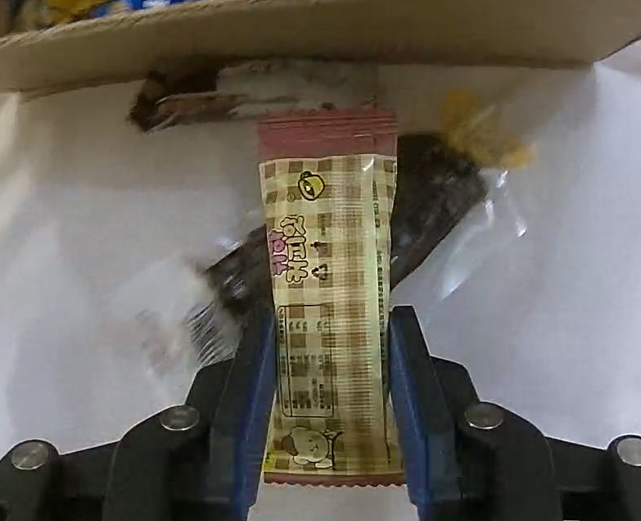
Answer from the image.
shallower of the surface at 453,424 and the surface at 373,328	The surface at 453,424
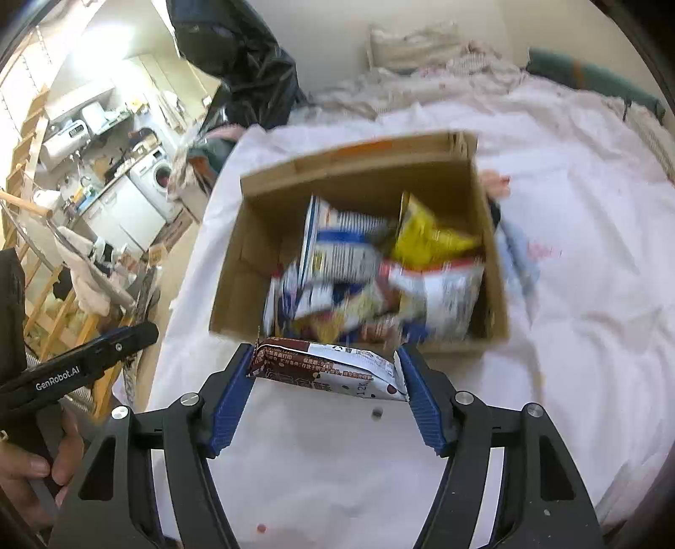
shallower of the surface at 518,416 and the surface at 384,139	The surface at 518,416
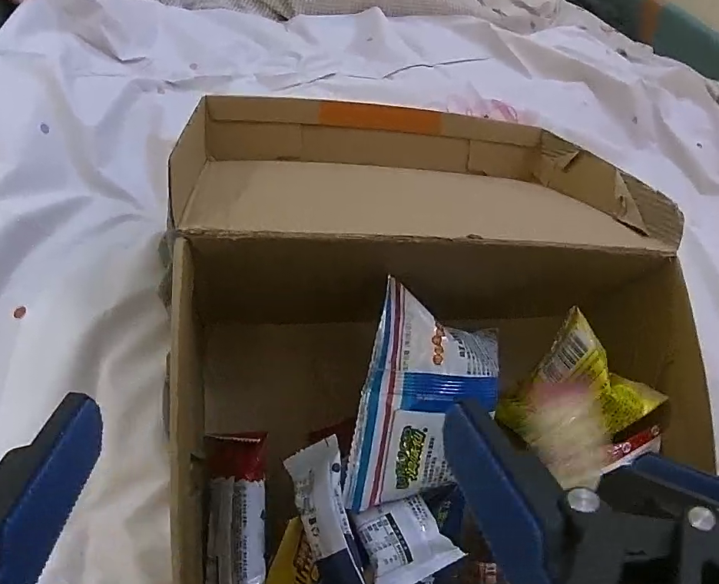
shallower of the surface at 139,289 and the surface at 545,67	The surface at 139,289
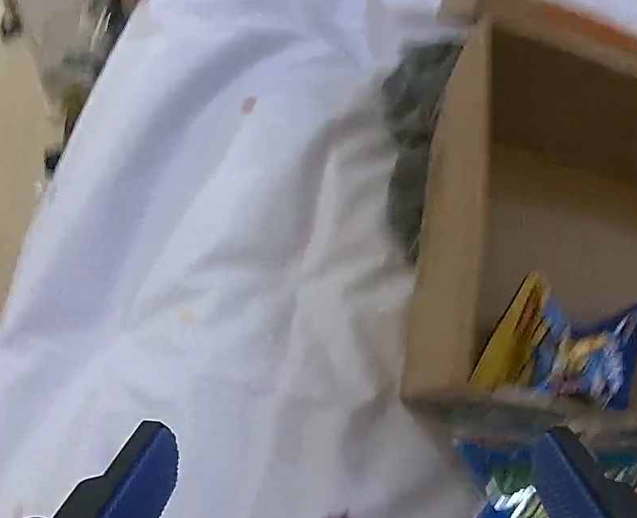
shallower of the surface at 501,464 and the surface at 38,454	The surface at 501,464
